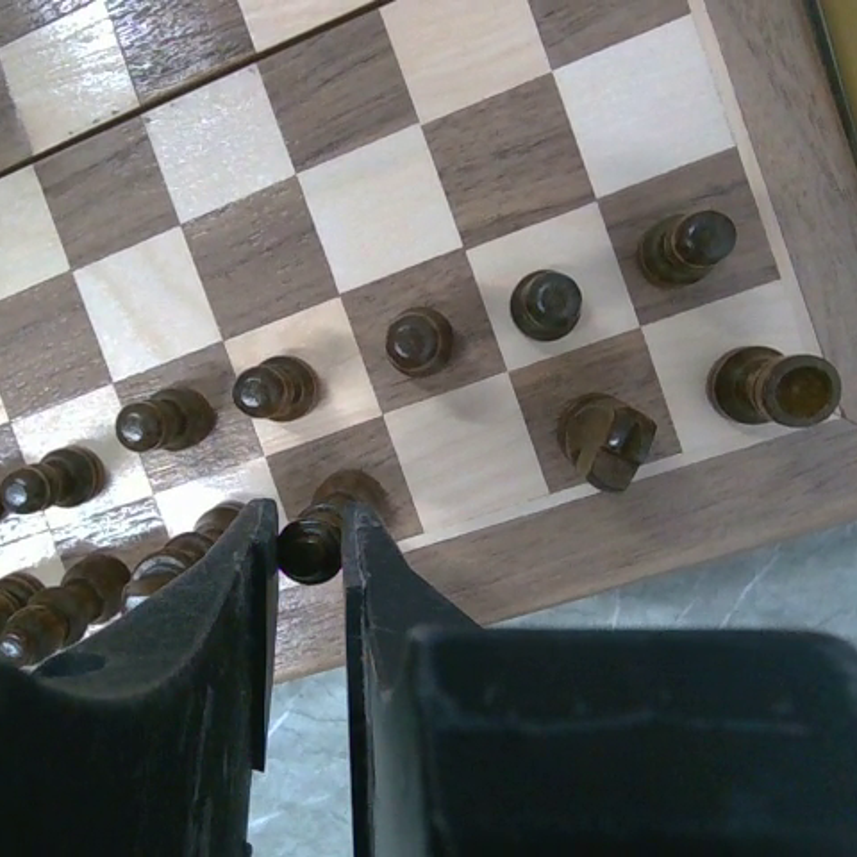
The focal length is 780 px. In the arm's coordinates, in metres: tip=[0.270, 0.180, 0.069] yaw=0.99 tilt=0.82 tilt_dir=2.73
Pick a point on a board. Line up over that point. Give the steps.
Board: pixel (461, 147)
Spot straight below the gripper: (316, 522)
Error right in the picture ≈ 0.026 m
Error up in the picture ≈ 0.079 m
Picture right, in the arm's axes = (cos(yaw), sin(yaw)) = (cos(0.99), sin(0.99)) = (0.549, 0.836)
Picture up, in the arm's axes = (-sin(yaw), cos(yaw)) = (-0.836, 0.549)
Move = error right × picture right + error up × picture up = 0.026 × (0.549, 0.836) + 0.079 × (-0.836, 0.549) = (-0.052, 0.065) m
New position = tip + move = (0.270, 0.180) + (-0.052, 0.065) = (0.218, 0.245) m
Distance to move = √((-0.052)² + 0.065²) = 0.083 m
Lined up before the move (within 0.02 m)? 0.083 ≥ 0.02, so no
